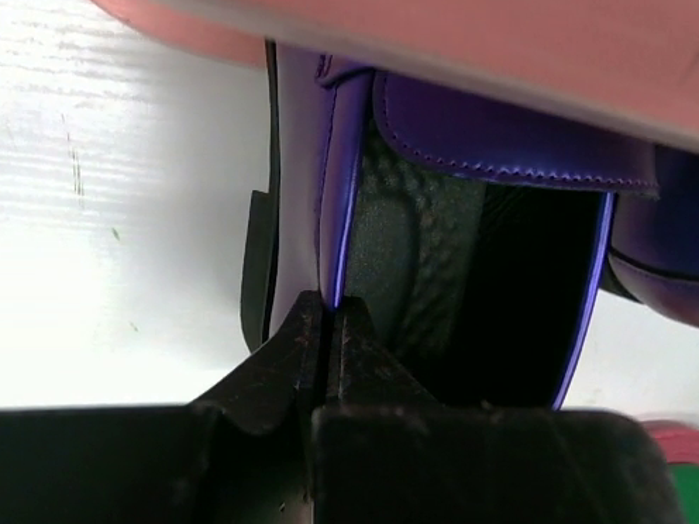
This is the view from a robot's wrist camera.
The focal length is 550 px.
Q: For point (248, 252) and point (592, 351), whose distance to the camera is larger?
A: Point (592, 351).
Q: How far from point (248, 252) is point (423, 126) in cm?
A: ~14.0 cm.
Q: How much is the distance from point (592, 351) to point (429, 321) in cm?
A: ~18.3 cm.
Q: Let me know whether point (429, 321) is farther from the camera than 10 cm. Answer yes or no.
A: Yes.
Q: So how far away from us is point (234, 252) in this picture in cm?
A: ~24.9 cm.
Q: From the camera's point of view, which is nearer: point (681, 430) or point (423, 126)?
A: Point (423, 126).
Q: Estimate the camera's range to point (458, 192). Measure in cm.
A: ~17.8 cm.
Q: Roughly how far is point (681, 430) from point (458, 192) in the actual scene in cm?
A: ~27.6 cm.
